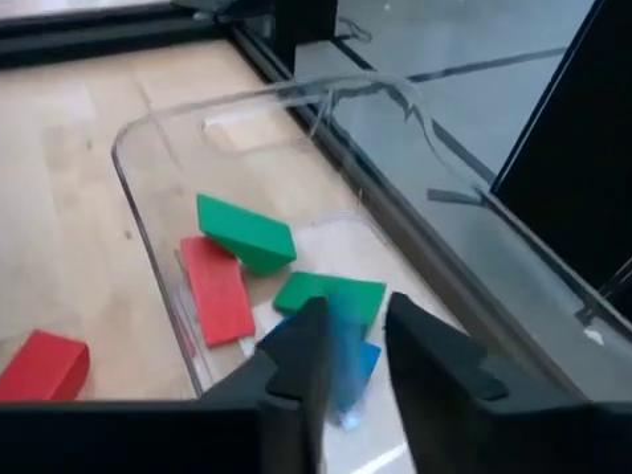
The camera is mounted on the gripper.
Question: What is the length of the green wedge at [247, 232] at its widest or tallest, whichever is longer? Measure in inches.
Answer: approximately 2.5 inches

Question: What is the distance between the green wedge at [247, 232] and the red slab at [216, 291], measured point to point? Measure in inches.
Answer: approximately 1.6 inches

